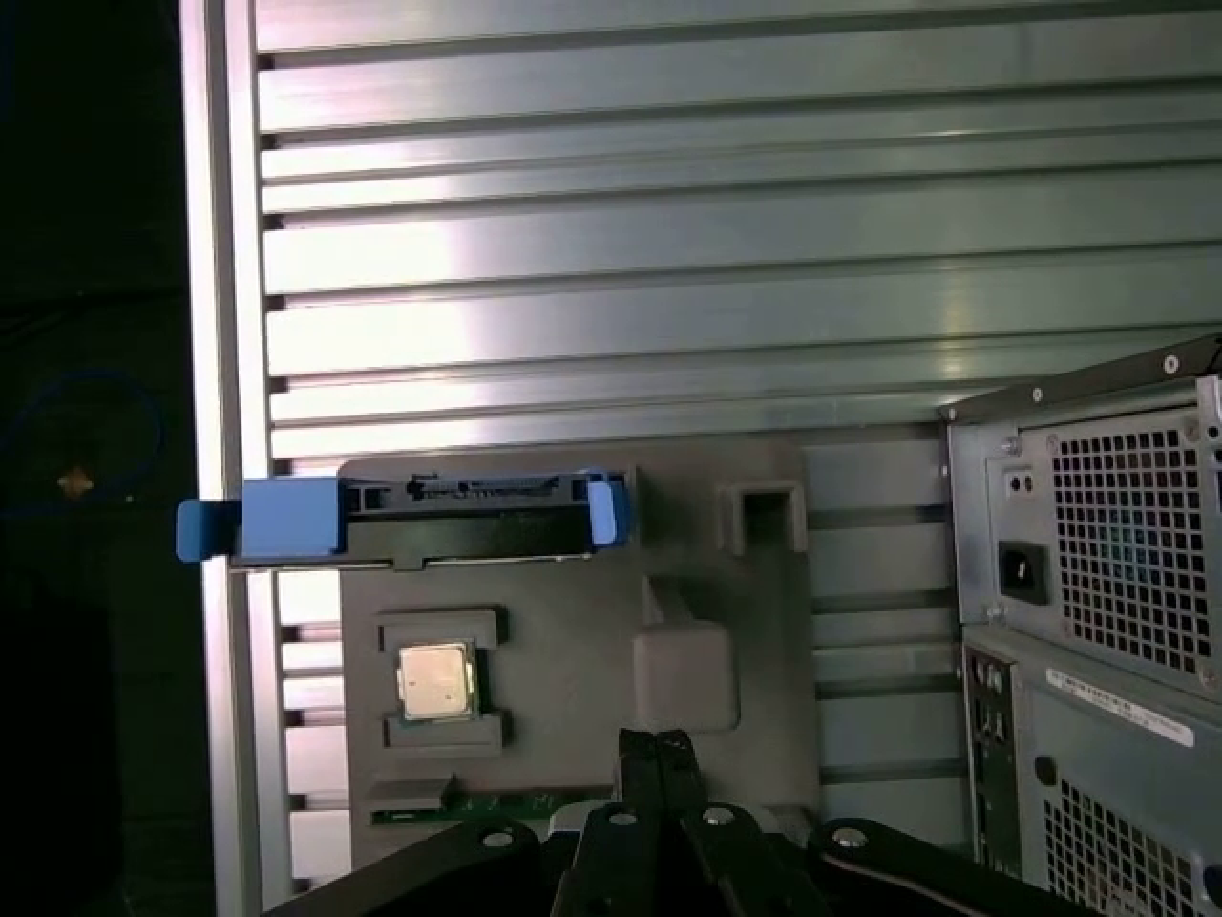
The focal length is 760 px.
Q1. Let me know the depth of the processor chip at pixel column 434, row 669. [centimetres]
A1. 33.5 centimetres

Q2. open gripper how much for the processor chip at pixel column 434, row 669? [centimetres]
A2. 3.3 centimetres

